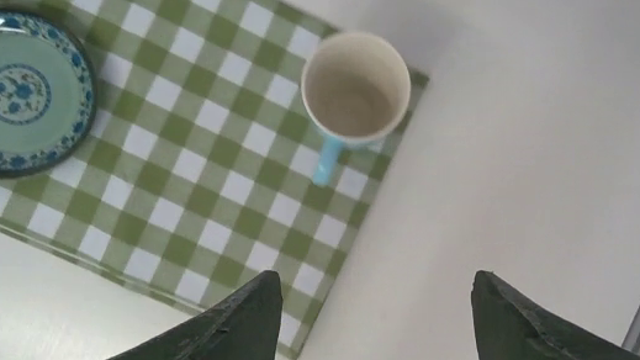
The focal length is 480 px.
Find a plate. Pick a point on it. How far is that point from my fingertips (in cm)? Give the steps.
Where the fingertips would meet: at (375, 278), depth ≈ 14.9 cm
Plate: at (38, 77), depth ≈ 42.6 cm
Forward = object depth - fingertip depth = 42.6 - 14.9 = 27.7 cm
Right of the fingertips ≈ -30.4 cm
Down from the fingertips ≈ -14.8 cm
Straight-line distance = √(forward² + right² + down²) = √(27.7² + (-30.4)² + (-14.8)²) = 43.7 cm
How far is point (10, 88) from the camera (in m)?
0.424
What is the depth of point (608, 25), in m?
0.500
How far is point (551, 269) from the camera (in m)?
0.487
